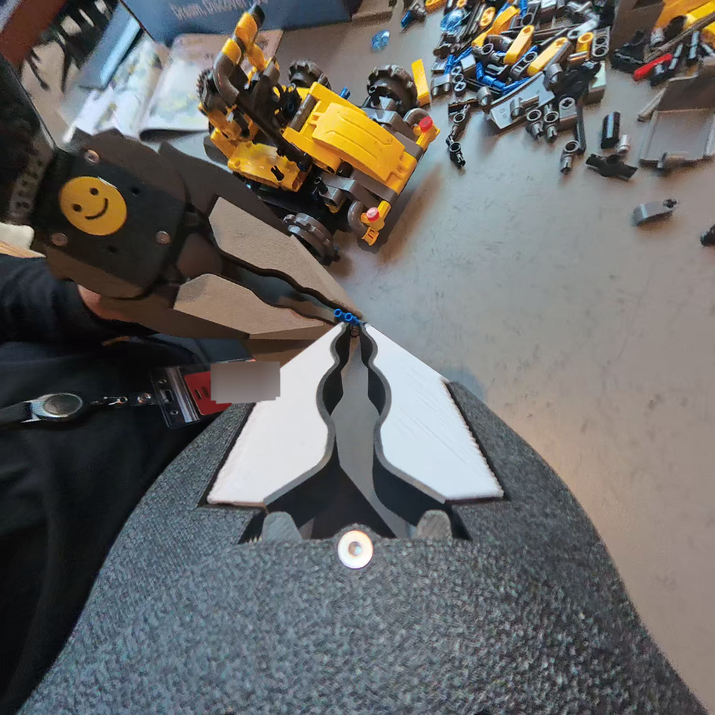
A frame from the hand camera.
### Say the depth of the part-built yellow vehicle model at pixel (340, 143). [inches] Leave out the unit.
6.9

### Give me the depth of pixel (425, 501). [inches] Leave out the unit.
2.6

### In this picture, how far from the camera is pixel (513, 550) in inches? Leave out the unit.
2.2

